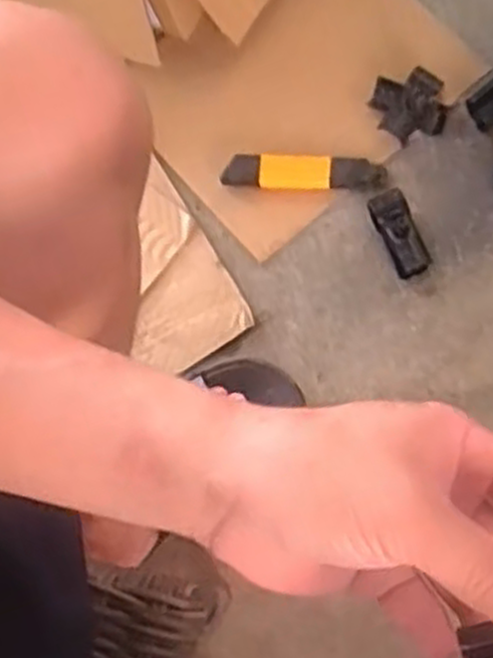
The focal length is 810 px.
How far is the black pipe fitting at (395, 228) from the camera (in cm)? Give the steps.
Edges: (382, 192), (418, 276)
Real span: about 8.5 cm
Span in the image = sqrt((418 - 382)^2 + (276 - 192)^2) = 91 px
Distance from the camera = focal length * real span / span in the image = 810 * 8.5 / 91 = 75.7 cm
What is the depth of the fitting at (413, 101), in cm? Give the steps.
Edges: (368, 105), (443, 85)
Real span: about 7.5 cm
Span in the image = sqrt((443 - 368)^2 + (105 - 85)^2) = 78 px
Distance from the camera = focal length * real span / span in the image = 810 * 7.5 / 78 = 77.9 cm
